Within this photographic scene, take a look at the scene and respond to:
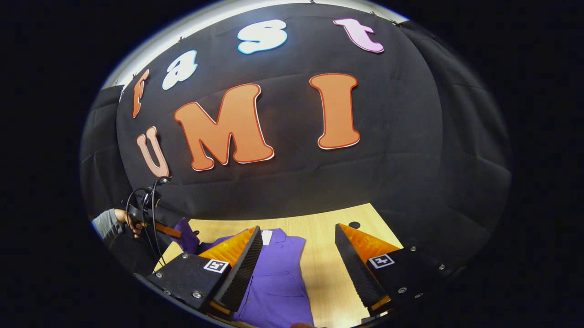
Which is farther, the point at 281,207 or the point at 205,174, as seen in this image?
the point at 281,207

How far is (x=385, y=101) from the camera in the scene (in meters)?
0.40

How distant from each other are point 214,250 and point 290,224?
62.8cm

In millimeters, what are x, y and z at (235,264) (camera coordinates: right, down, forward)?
(-40, 76, 74)

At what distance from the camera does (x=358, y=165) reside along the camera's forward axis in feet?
1.78

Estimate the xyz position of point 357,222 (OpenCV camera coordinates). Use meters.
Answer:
(0.293, 0.286, 0.586)

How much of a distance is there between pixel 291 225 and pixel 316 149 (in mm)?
430

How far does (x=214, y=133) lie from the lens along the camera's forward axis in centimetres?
44.4

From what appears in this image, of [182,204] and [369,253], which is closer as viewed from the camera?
[369,253]

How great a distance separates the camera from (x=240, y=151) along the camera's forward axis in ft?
1.59

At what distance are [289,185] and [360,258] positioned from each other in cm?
50.9

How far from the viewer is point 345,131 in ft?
1.52

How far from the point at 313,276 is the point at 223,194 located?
0.53 m

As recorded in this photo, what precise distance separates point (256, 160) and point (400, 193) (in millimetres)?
717

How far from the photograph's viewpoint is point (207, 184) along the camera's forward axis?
57.0 centimetres

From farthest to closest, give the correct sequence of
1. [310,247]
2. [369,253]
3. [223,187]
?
[223,187] > [310,247] > [369,253]

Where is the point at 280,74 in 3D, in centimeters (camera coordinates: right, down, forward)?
(-3.8, -32.2, 36.2)

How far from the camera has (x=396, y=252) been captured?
2.56 inches

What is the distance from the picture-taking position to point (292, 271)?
0.38 metres

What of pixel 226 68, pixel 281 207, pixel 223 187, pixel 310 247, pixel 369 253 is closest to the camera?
pixel 369 253

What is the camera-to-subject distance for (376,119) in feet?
1.44

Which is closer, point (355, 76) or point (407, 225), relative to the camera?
point (355, 76)

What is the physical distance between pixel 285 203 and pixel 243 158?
0.995 ft
